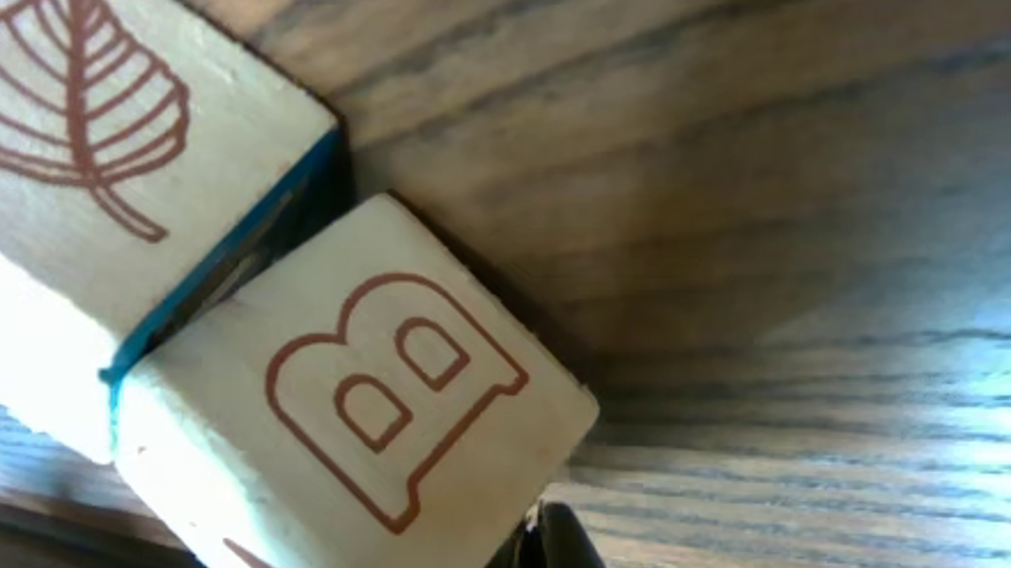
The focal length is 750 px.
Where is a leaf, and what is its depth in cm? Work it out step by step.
Pixel: (60, 100)
Opposite edges: (19, 174), (156, 55)
Apparent size = √((156 − 19)² + (174 − 55)²) = 181 px
Real size ≈ 1.5 cm
Distance = focal length × real size / apparent size = 750 × 1.5 / 181 = 6.2 cm
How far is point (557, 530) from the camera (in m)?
0.081
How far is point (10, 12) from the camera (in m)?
0.061
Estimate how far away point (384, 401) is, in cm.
6.5
